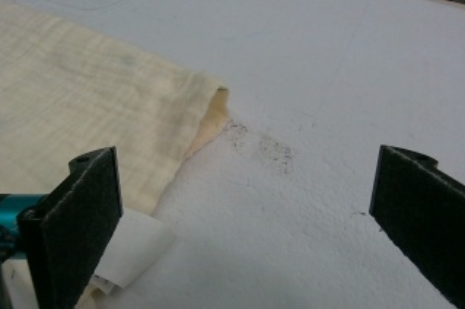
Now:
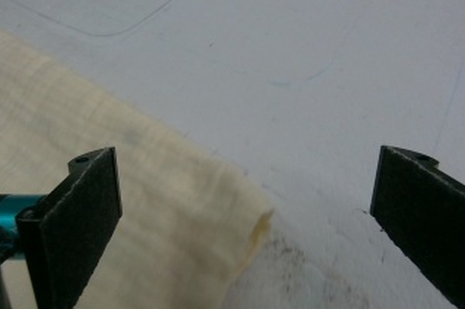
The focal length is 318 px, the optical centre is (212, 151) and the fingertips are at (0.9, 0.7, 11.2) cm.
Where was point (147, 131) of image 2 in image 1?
[139, 55]
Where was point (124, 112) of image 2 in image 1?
[121, 45]
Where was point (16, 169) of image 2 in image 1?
[31, 82]
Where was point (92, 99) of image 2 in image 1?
[96, 39]
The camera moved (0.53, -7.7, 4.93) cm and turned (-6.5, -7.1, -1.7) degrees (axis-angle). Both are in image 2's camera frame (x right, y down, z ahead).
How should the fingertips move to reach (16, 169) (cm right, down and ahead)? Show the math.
In image 1: (31, 82)
Lens distortion: small
Corrected for the turn = (31, 82) rotated by (6.5, 7.1, 1.7) degrees = (78, 44)
Disparity in y = 44 - 169 = -125 px
Pixels from centre = 44 - 151 = -107 px
Depth = (focal length * move down - pixels from centre * move ahead) / disparity = (318 * (-7.7) - (-107) * 4.93) / (-125) = (-2448.6 - (-527.51)) / (-125) = -1921.09 / (-125) = 15.4 cm
Right of the camera = (x - centre x) * depth / focal length = (16 - 212) * 15.4 / 318 = -9.5 cm
Down from the camera = (y - centre y) * depth / focal length = (169 - 151) * 15.4 / 318 = 0.9 cm
Offset = (right, down, depth) - fingertips = (-9.5, 0.9, 15.4) - (0.9, 0.7, 11.2) = (-10.4, 0.2, 4.2) cm
Between the fingers? no
